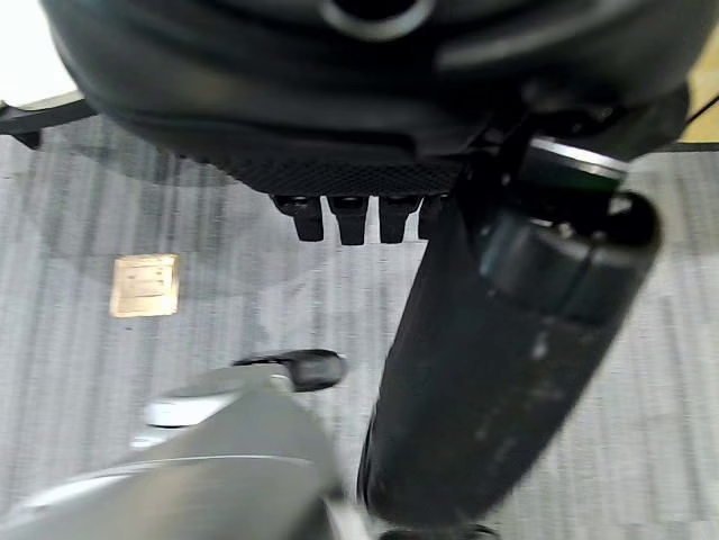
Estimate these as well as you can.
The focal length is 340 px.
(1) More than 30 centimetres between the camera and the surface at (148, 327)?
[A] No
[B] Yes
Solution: B
